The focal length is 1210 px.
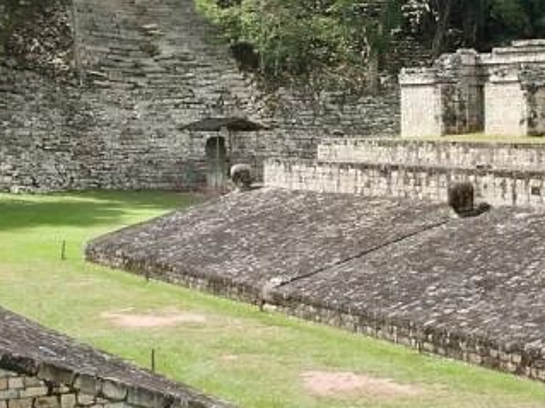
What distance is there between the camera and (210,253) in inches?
712

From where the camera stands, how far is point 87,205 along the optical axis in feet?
88.5

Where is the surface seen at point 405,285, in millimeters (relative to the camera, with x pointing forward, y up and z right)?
(13842, -942, 1527)

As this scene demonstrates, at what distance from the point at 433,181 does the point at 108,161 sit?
49.1 ft

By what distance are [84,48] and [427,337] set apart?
22.8 meters

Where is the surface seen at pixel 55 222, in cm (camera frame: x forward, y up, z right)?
(2442, -34, -415)

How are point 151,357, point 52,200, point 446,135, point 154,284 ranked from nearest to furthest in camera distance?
point 151,357
point 154,284
point 446,135
point 52,200

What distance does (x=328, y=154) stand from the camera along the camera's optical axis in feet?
70.8

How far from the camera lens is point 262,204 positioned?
20358 millimetres

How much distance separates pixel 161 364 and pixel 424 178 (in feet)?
20.5

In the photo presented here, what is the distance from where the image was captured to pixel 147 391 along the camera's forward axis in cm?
843

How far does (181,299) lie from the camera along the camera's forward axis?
1651 centimetres

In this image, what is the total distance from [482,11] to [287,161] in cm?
1551

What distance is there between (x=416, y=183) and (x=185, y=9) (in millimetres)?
20414

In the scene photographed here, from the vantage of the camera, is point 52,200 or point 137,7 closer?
point 52,200

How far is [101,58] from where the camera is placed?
33.3 meters

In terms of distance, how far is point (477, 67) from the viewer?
2143cm

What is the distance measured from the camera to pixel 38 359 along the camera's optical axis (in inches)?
326

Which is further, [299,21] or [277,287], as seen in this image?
[299,21]

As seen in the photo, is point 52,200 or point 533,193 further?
point 52,200

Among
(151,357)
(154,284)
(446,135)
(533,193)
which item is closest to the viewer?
(151,357)

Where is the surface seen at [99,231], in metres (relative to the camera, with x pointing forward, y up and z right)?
(23.17, -0.49, -3.14)

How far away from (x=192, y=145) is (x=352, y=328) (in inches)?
715
